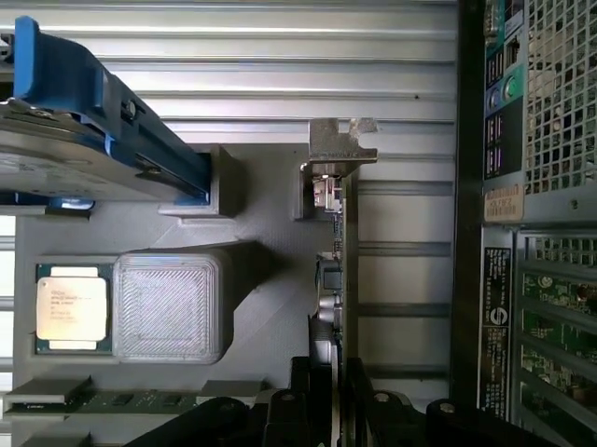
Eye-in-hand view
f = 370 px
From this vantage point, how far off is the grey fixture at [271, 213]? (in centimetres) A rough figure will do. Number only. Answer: 23
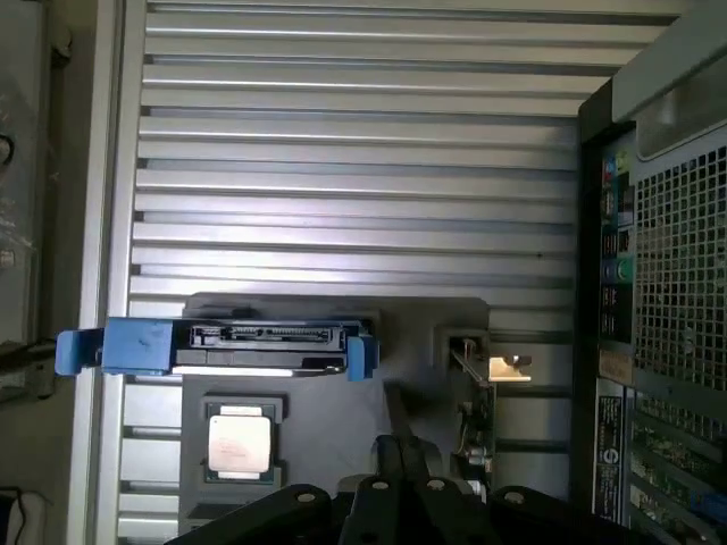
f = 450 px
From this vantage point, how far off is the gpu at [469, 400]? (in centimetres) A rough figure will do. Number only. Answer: 29
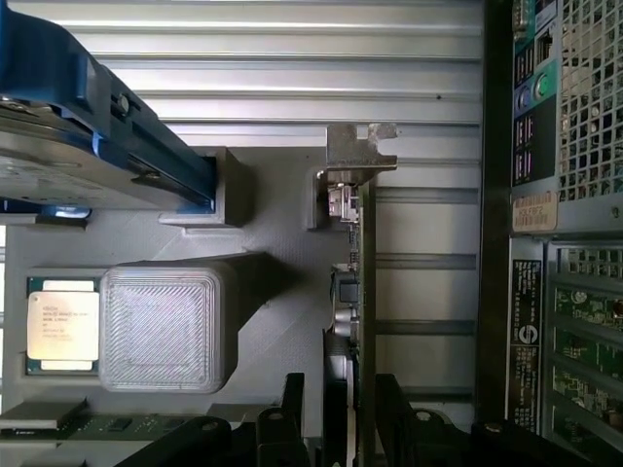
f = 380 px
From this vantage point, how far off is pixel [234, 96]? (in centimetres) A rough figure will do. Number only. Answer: 23
